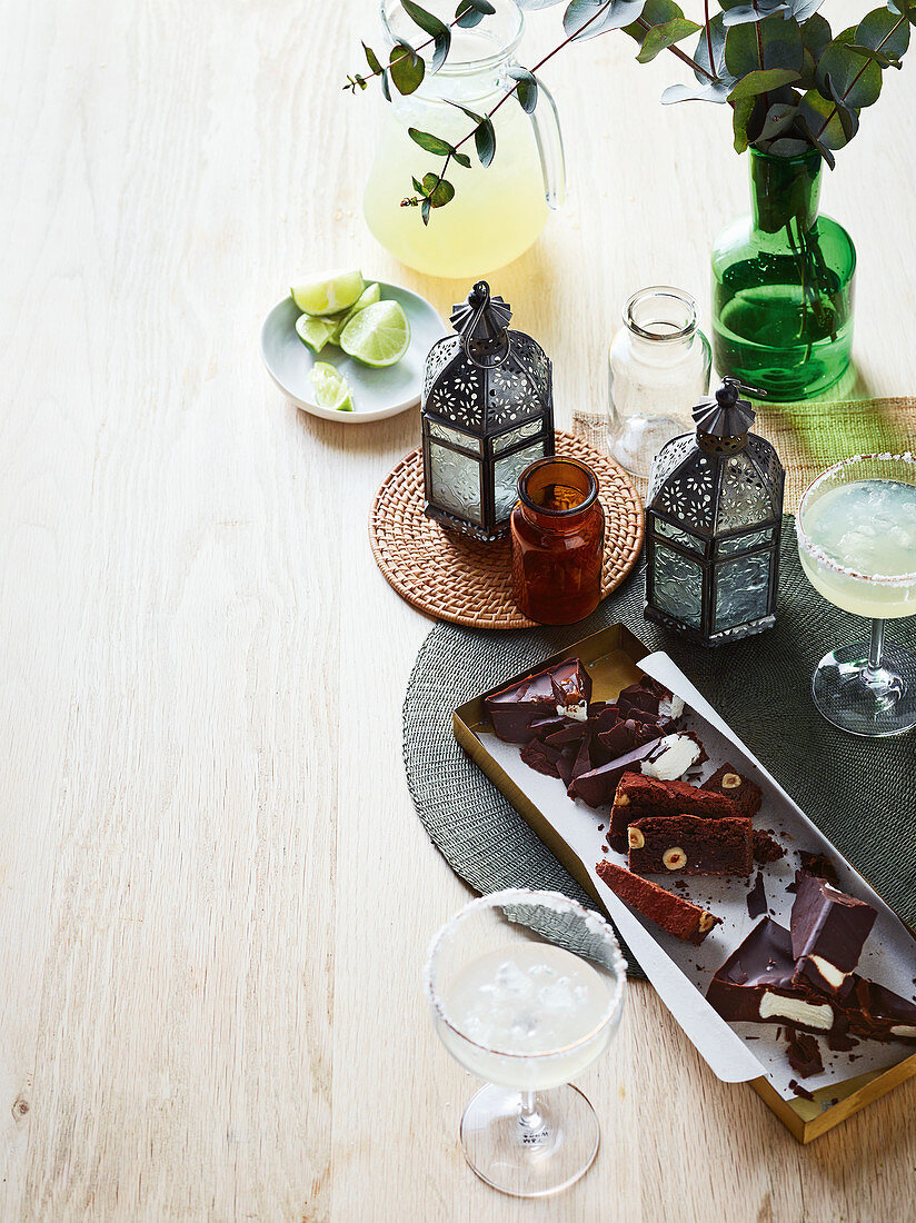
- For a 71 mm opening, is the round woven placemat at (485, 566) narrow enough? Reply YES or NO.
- NO
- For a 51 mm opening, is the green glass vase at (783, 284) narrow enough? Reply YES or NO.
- NO
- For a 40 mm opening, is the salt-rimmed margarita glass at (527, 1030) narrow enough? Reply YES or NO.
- NO
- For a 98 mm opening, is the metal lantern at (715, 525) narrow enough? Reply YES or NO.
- YES
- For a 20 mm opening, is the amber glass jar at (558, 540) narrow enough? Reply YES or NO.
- NO
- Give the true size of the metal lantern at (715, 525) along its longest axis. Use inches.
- 6.2 in
